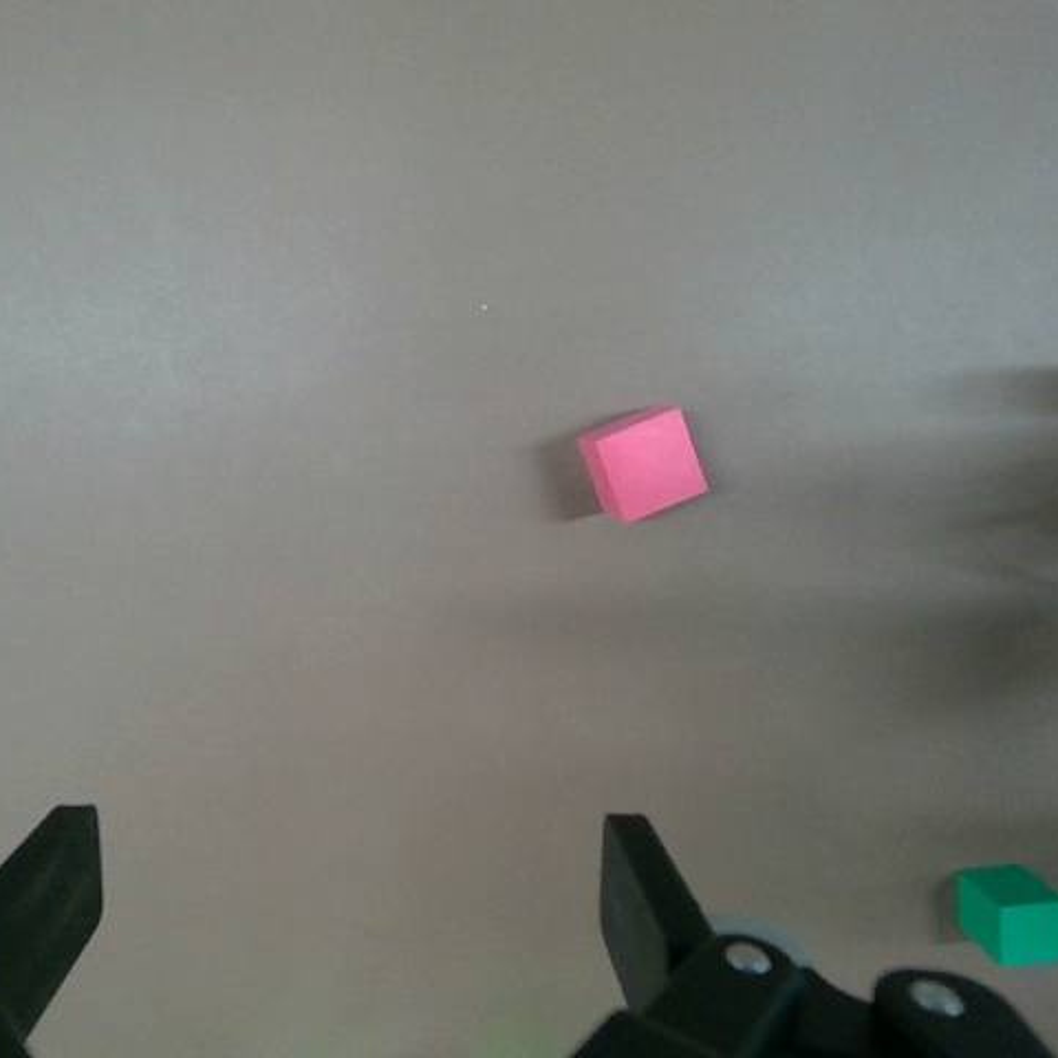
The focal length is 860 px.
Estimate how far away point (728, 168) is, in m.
0.587
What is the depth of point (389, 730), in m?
0.655
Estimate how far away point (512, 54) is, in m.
0.576
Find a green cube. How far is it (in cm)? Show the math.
Location: (1012, 913)
Endpoints: (1012, 865), (1012, 966)
Size in the image = 966 - 865 = 101 px
Real size ~ 7.3 cm
Depth = focal length * real size / size in the image = 860 * 7.3 / 101 = 62.2 cm
